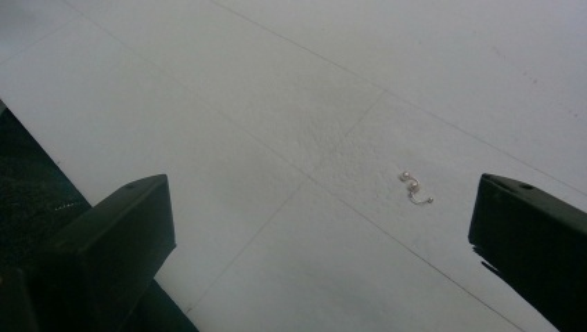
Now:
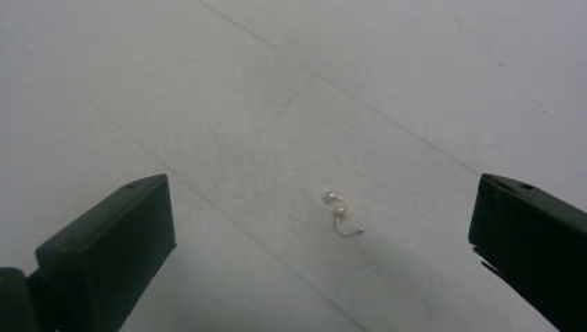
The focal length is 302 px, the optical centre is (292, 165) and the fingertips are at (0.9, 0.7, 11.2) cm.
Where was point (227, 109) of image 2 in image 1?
[321, 116]
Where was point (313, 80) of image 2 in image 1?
[384, 96]
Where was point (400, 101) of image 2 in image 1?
[454, 109]
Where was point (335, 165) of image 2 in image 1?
[406, 154]
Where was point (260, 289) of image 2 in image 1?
[356, 241]
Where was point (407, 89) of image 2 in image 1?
[459, 100]
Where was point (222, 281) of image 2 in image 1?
[326, 235]
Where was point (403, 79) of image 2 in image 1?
[455, 94]
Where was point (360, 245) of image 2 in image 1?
[430, 210]
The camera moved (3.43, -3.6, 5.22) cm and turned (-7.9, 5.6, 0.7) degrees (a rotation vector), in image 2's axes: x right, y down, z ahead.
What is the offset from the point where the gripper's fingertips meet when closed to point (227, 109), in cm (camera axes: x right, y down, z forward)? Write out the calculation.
Same point in image 1: (321, 116)
Lens distortion: small
With the camera's turn undone = (321, 116) rotated by (7.9, -5.6, -0.7) degrees = (291, 72)
Parallax in x = 291 - 227 = 64 px
Pixels from centre = 291 - 292 = -1 px
Depth = (focal length * move right - pixels from centre * move ahead) / parallax = (302 * 3.43 - (-1) * 5.22) / 64 = (1035.86 - (-5.22)) / 64 = 1041.08 / 64 = 16.3 cm
Right of the camera = (x - centre x) * depth / focal length = (227 - 292) * 16.3 / 302 = -3.5 cm
Down from the camera = (y - centre y) * depth / focal length = (109 - 165) * 16.3 / 302 = -3.0 cm
Offset = (right, down, depth) - fingertips = (-3.5, -3.0, 16.3) - (0.9, 0.7, 11.2) = (-4.4, -3.7, 5.1) cm
If I closed now, would that point be between the fingertips? no
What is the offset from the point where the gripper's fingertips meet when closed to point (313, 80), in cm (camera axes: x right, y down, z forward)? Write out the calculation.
Same point in image 1: (384, 96)
Lens distortion: small
With the camera's turn undone = (384, 96) rotated by (7.9, -5.6, -0.7) degrees = (355, 52)
Parallax in x = 355 - 313 = 42 px
Pixels from centre = 355 - 292 = 63 px
Depth = (focal length * move right - pixels from centre * move ahead) / parallax = (302 * 3.43 - 63 * 5.22) / 42 = (1035.86 - 328.86) / 42 = 707 / 42 = 16.8 cm
Right of the camera = (x - centre x) * depth / focal length = (313 - 292) * 16.8 / 302 = 1.2 cm
Down from the camera = (y - centre y) * depth / focal length = (80 - 165) * 16.8 / 302 = -4.7 cm
Offset = (right, down, depth) - fingertips = (1.2, -4.7, 16.8) - (0.9, 0.7, 11.2) = (0.3, -5.4, 5.6) cm
If I closed now, would that point be between the fingertips? no
